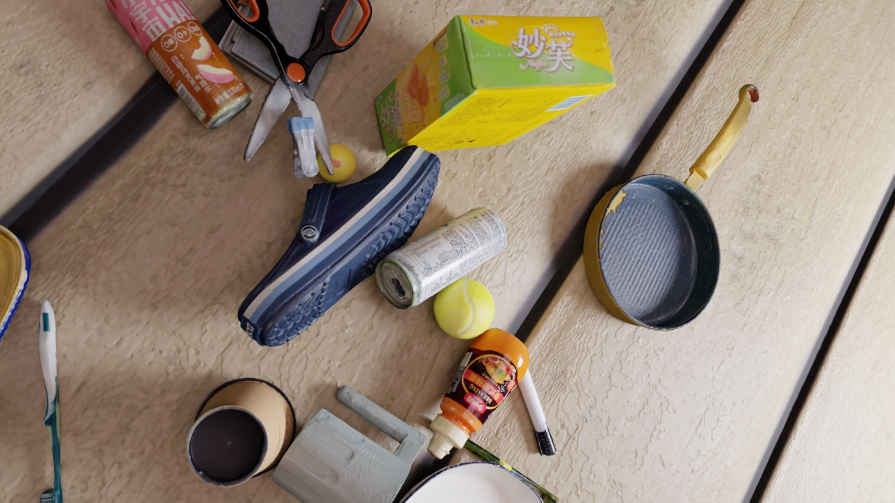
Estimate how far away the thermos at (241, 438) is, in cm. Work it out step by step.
Opposite edges: (188, 432), (295, 432)
True size parallel to the image plane ≈ 9.3 cm
Size in the image = 295 - 188 = 107 px
Focal length ≈ 640 px
Distance from the camera = focal length · true size / size in the image = 640 · 9.3 / 107 = 55.6 cm
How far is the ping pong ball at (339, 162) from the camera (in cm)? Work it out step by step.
Opposite edges: (336, 143), (336, 183)
True size parallel to the image plane ≈ 4.2 cm
Size in the image = 183 - 143 = 40 px
Distance from the camera = focal length · true size / size in the image = 640 · 4.2 / 40 = 67.2 cm
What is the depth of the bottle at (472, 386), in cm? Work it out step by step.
Opposite edges: (519, 340), (428, 451)
True size parallel to the image plane ≈ 15.3 cm
Size in the image = √((519 - 428)² + (451 - 340)²) = 144 px
Distance from the camera = focal length · true size / size in the image = 640 · 15.3 / 144 = 68.0 cm
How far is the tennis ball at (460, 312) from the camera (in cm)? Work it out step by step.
Opposite edges: (433, 308), (495, 309)
True size parallel to the image plane ≈ 6.7 cm
Size in the image = √((495 - 433)² + (309 - 308)²) = 62 px
Distance from the camera = focal length · true size / size in the image = 640 · 6.7 / 62 = 69.2 cm
